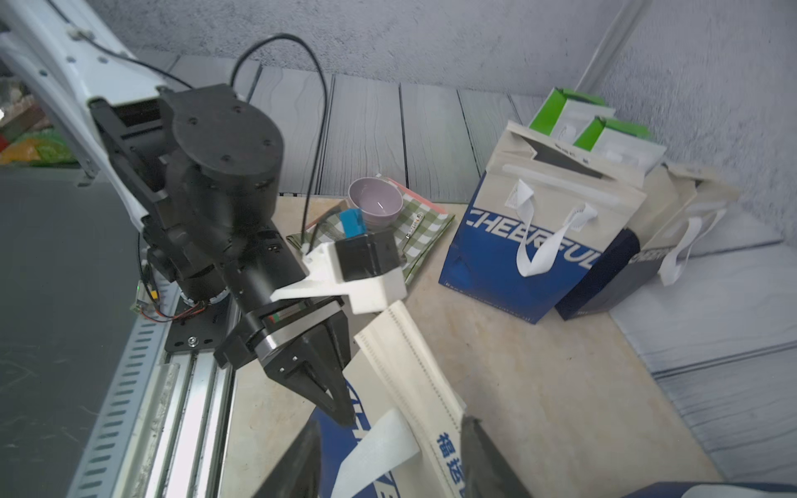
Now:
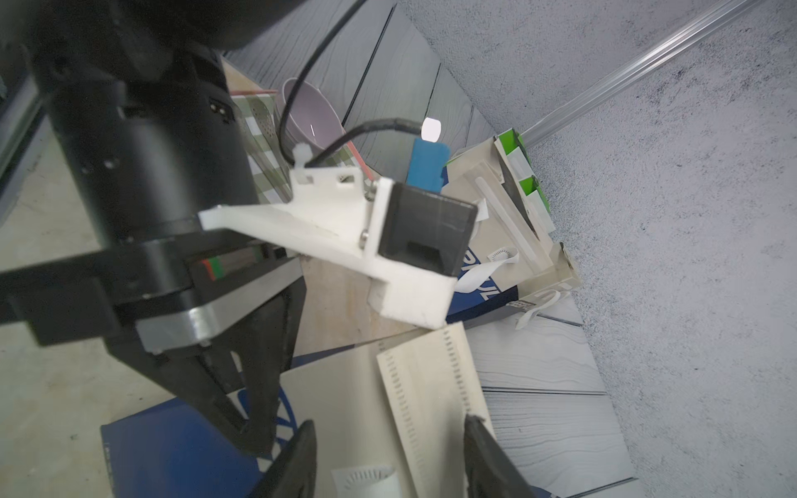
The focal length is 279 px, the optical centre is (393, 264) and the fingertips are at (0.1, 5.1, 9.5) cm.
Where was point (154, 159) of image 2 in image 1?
[253, 281]
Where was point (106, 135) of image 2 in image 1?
[237, 282]
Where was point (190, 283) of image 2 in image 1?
[263, 325]
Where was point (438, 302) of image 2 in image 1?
[377, 293]
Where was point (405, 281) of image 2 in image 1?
[357, 289]
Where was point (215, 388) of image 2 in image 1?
[319, 389]
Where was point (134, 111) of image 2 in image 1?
[243, 267]
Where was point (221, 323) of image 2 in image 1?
[282, 340]
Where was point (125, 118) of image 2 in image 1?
[241, 272]
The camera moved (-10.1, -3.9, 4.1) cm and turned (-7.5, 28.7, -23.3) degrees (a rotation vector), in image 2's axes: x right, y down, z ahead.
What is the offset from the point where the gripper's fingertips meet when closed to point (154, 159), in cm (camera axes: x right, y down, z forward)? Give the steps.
Same point in image 1: (253, 281)
Lens distortion: small
Without the rotation = (253, 281) rotated by (7.5, -28.7, 23.3) degrees = (7, 113)
Parallax in x = 7 - 154 = -147 px
Pixels from centre = 7 - 393 = -386 px
Depth = (focal length * move right - pixels from centre * move ahead) / parallax = (279 * (-10.1) - (-386) * 4.1) / (-147) = (-2817.9 - (-1582.6)) / (-147) = -1235.3 / (-147) = 8.4 cm
Right of the camera: about -7.2 cm
Down from the camera: about -3.0 cm
From the fingertips = (right, down, depth) - fingertips = (-7.2, -3.0, 8.4) - (0.1, 5.1, 9.5) = (-7.3, -8.1, -1.1) cm
Is that point where the fingertips would close? no
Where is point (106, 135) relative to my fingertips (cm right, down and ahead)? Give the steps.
Same point in image 1: (237, 282)
Lens distortion: small
Without the rotation = (237, 282) rotated by (7.5, -28.7, 23.3) degrees = (-33, 98)
Parallax in x = -33 - 106 = -139 px
Pixels from centre = -33 - 393 = -426 px
Depth = (focal length * move right - pixels from centre * move ahead) / parallax = (279 * (-10.1) - (-426) * 4.1) / (-139) = (-2817.9 - (-1746.6)) / (-139) = -1071.3 / (-139) = 7.7 cm
Right of the camera: about -7.9 cm
Down from the camera: about -3.4 cm
From the fingertips = (right, down, depth) - fingertips = (-7.9, -3.4, 7.7) - (0.1, 5.1, 9.5) = (-8.0, -8.5, -1.8) cm
Is that point where the fingertips would close? no
